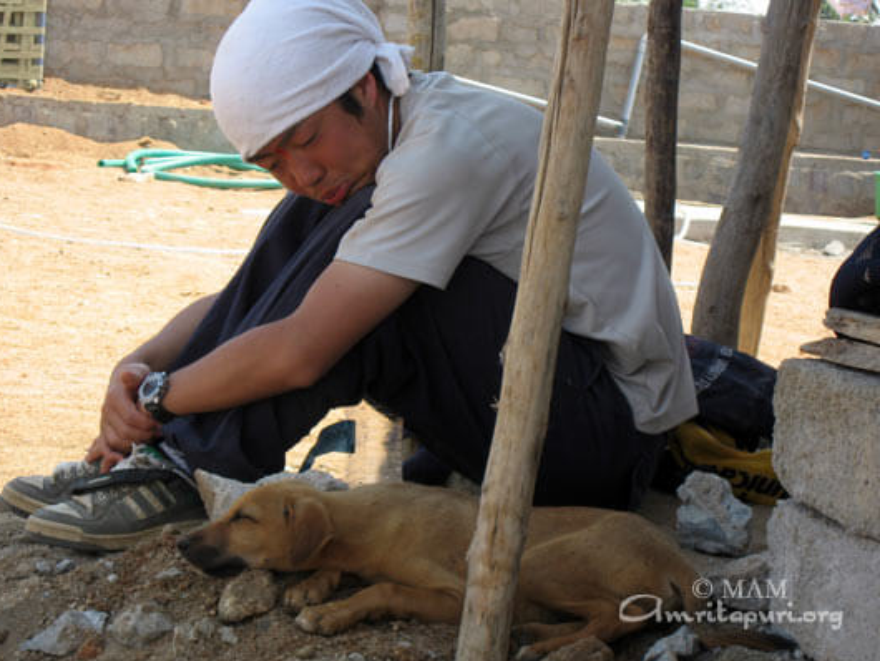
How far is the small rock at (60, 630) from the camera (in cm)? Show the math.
Endpoints: (21, 648), (108, 616)
Actual size ≈ 18.8 cm
Apparent size = √((108 - 21)² + (648 - 616)²) = 93 px
Focal length ≈ 1050 px
Distance from the camera = focal length × actual size / apparent size = 1050 × 18.8 / 93 = 212.3 cm
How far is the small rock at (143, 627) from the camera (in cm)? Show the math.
Endpoints: (107, 626), (173, 625)
Actual size ≈ 13.3 cm
Apparent size = √((173 - 107)² + (626 - 625)²) = 66 px
Distance from the camera = focal length × actual size / apparent size = 1050 × 13.3 / 66 = 211.6 cm
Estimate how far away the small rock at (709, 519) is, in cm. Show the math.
Endpoints: (714, 474), (714, 555)
Actual size ≈ 20.0 cm
Apparent size = 555 - 474 = 81 px
Distance from the camera = focal length × actual size / apparent size = 1050 × 20.0 / 81 = 259.3 cm
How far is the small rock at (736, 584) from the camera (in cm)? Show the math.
Endpoints: (709, 577), (768, 577)
Actual size ≈ 12.5 cm
Apparent size = 768 - 709 = 59 px
Distance from the camera = focal length × actual size / apparent size = 1050 × 12.5 / 59 = 222.5 cm
